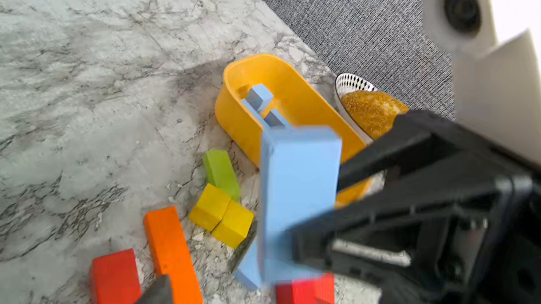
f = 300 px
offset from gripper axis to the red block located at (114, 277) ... 12 cm to the left, 11 cm down.
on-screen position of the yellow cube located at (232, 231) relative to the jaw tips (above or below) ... Above.
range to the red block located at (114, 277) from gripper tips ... 18 cm.
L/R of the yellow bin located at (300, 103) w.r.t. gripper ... Right.
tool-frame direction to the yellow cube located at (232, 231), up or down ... Down.
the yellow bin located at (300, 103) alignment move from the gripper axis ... 5 cm to the right, 11 cm down.
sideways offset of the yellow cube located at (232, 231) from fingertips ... 4 cm to the left.
